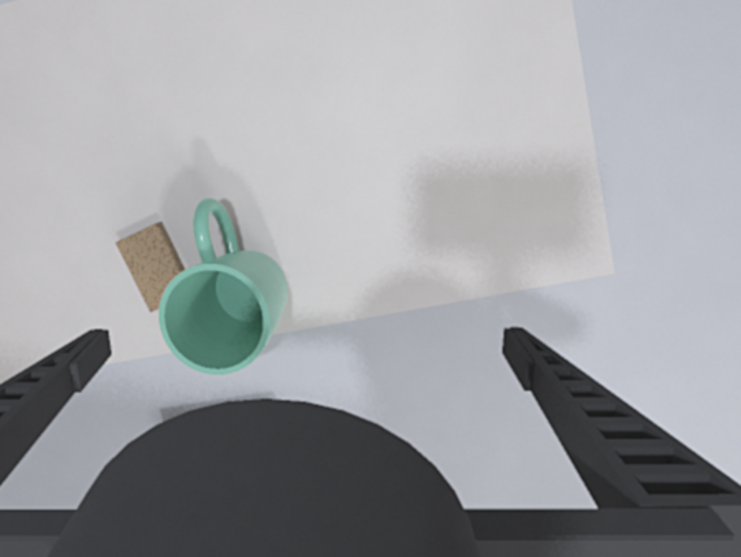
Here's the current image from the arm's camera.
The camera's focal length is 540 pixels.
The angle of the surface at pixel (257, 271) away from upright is 3 degrees.
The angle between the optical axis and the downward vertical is 13 degrees.
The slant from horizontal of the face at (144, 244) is 0 degrees.
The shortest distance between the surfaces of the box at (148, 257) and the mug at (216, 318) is 1.2 cm.
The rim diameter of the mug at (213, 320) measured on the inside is 6.5 cm.
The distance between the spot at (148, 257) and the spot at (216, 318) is 7.2 cm.
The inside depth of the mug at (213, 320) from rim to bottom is 8.2 cm.
